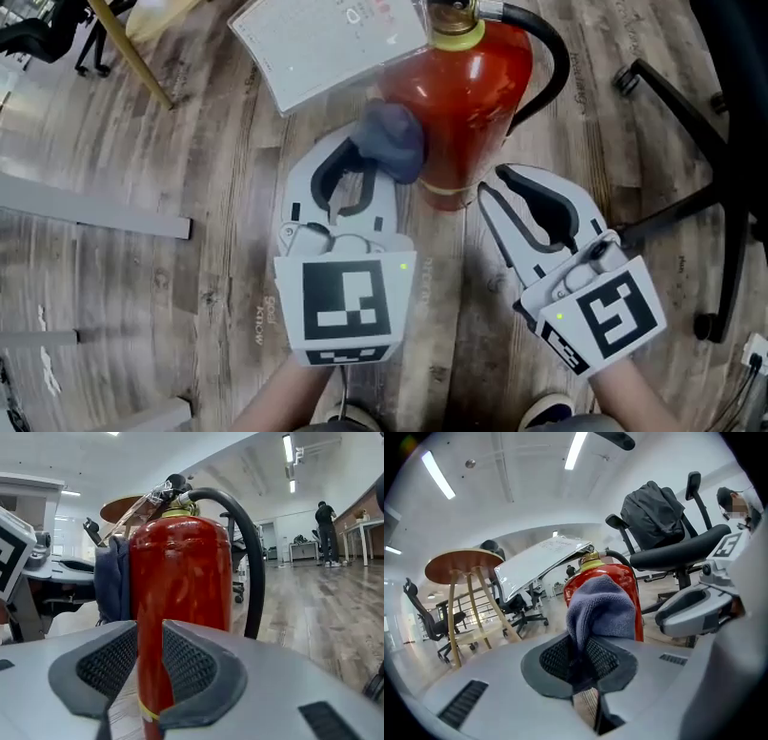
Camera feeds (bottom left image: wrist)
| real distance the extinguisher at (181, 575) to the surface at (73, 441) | 4.63 m |
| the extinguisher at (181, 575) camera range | 0.13 m |
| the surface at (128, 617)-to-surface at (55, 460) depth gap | 1.68 m |
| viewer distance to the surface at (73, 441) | 1.54 m |
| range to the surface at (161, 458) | 2.45 m |
